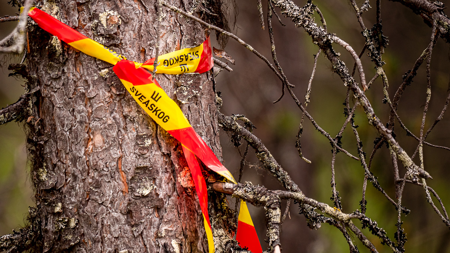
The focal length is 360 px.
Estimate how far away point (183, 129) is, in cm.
43.3
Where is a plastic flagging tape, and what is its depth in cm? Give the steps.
Location: (109, 56)
Edge pixels: (28, 15), (210, 68)
Size in pixels = √((210 − 28)² + (68 − 15)²) = 190 px
Real size ≈ 22.5 cm
Depth = focal length × real size ÷ size in pixels = 360 × 22.5 ÷ 190 = 42.6 cm
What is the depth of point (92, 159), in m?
0.424
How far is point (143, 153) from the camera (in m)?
0.428
